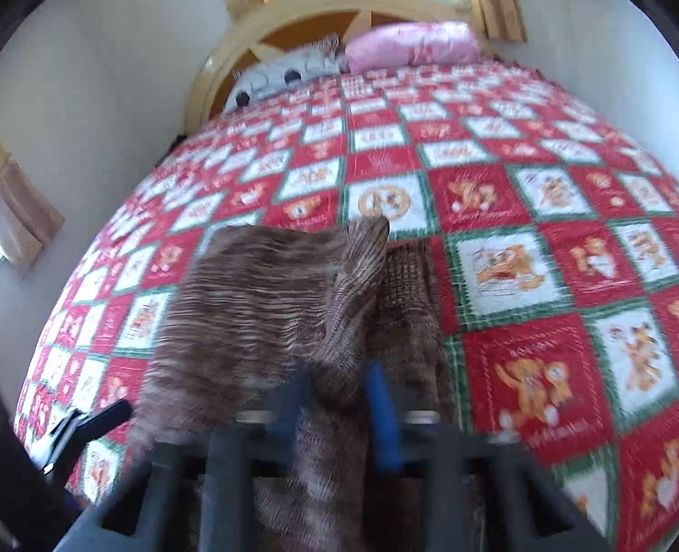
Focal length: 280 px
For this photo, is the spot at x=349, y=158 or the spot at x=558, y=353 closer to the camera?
spot at x=558, y=353
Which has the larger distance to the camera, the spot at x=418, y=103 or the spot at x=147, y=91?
spot at x=147, y=91
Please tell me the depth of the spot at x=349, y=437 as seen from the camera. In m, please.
0.111
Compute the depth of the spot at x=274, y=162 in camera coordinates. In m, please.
0.415
